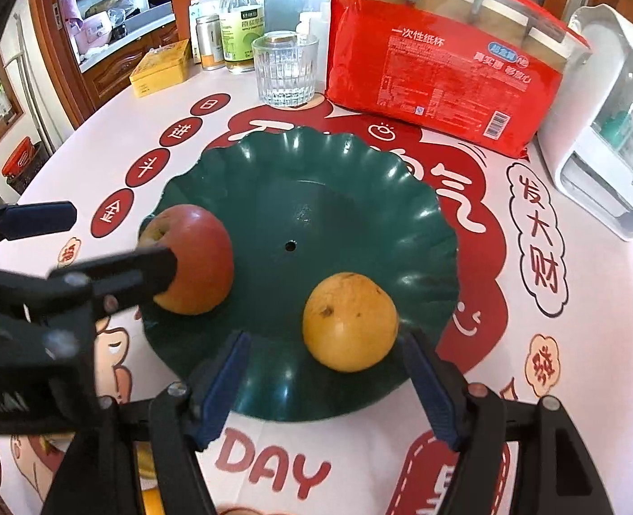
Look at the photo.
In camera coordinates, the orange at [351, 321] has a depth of 13.0cm.
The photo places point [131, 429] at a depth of 5.8cm.
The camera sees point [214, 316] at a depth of 17.6cm.
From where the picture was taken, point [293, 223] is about 21.3cm away.
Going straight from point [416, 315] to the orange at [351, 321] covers 6.0cm.
